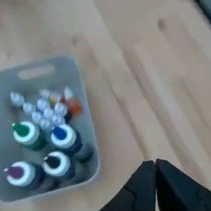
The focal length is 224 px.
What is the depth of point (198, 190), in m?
0.072
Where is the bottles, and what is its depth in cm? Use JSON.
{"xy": [41, 134], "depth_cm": 29.9}
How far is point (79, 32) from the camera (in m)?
0.439
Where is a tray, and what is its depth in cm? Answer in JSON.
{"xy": [1, 189], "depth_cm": 28.0}
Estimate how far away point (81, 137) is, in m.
0.369
